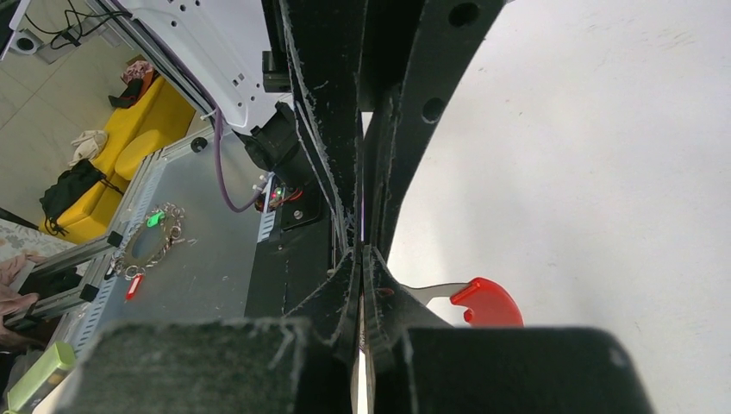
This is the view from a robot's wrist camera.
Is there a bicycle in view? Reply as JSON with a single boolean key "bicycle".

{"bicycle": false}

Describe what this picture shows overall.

A black robotic gripper fills the middle of the view, with a red-handled item near its tips against a pale surface. To the left there is a grey tabletop with a ring-shaped chain on it, and other robot hardware stands nearby. Yellow seating with bags and cloth items on it is in the background.

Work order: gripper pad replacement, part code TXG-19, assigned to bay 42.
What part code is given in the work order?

TXG-19

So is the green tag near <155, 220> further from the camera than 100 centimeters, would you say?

No

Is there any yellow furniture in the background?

Yes, there is yellow seating at the left.

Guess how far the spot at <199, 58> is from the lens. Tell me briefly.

Approximately 43.7 centimeters.

